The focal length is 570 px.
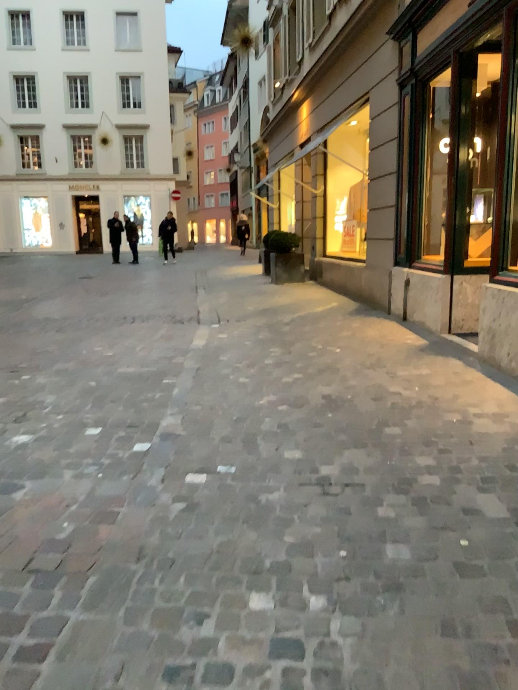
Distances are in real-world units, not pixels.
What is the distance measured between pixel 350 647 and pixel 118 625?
0.70 metres

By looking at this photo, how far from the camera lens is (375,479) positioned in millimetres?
2730

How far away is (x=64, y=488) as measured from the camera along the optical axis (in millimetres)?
2680

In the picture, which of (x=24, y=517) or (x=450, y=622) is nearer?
(x=450, y=622)

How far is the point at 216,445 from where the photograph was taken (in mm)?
3178

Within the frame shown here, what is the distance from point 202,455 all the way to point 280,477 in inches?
18.8

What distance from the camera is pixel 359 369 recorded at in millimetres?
4668

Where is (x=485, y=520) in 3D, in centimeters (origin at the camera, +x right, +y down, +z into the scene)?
(92, 74, 233)

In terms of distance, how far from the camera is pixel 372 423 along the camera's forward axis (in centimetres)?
348

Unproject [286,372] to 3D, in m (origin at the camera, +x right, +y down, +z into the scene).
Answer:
(0.23, 0.28, 4.61)

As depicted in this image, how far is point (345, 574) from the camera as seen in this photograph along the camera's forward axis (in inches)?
79.4

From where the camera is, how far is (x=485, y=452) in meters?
2.97

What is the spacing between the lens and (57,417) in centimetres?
363

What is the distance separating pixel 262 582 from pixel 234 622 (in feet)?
0.73

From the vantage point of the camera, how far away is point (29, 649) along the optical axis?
5.49 feet

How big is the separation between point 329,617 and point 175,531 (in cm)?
75

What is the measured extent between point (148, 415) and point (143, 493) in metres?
1.06

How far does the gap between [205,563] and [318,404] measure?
1.90 metres

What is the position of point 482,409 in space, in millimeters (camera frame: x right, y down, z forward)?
(1422, 457, 3629)
